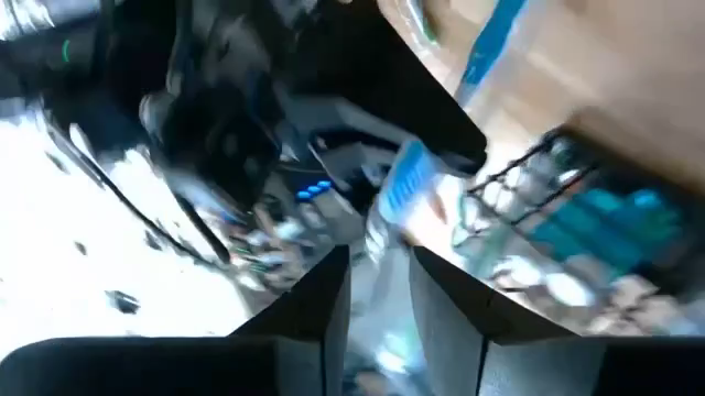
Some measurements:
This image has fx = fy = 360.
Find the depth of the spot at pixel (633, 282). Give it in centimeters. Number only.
19.2
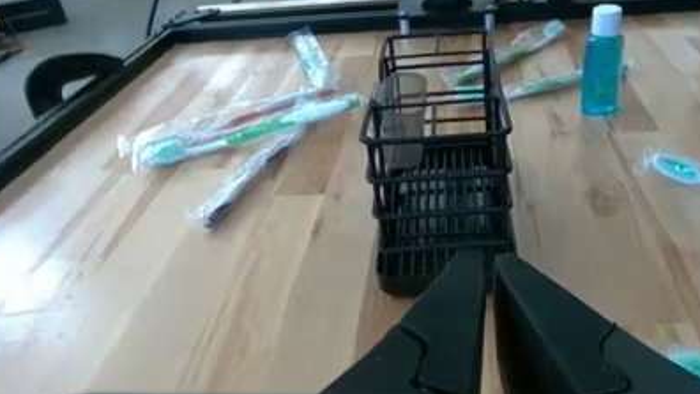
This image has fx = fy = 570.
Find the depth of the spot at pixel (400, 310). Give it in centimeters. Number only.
31.9
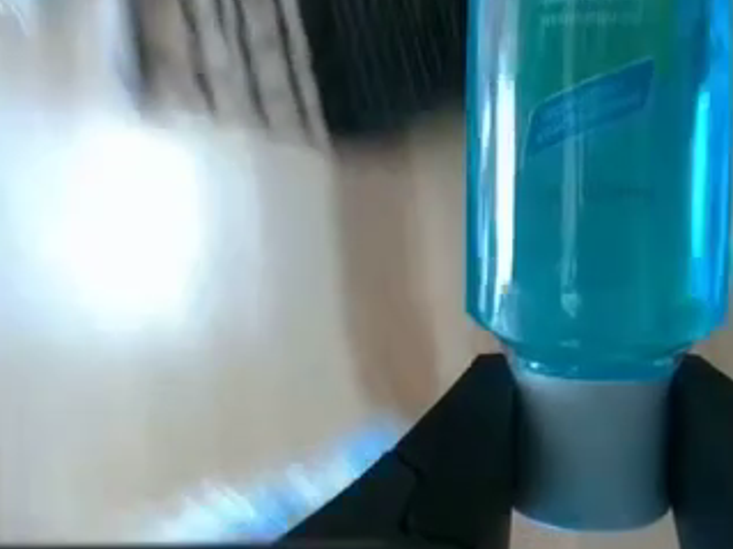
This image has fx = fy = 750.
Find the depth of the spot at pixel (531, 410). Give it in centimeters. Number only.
9.2
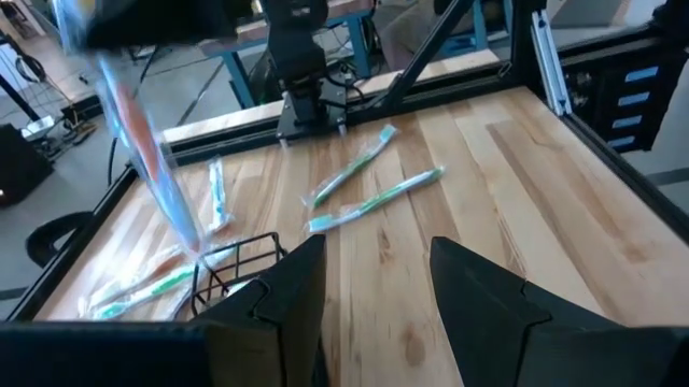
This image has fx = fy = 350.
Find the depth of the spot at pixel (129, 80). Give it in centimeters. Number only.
18.6
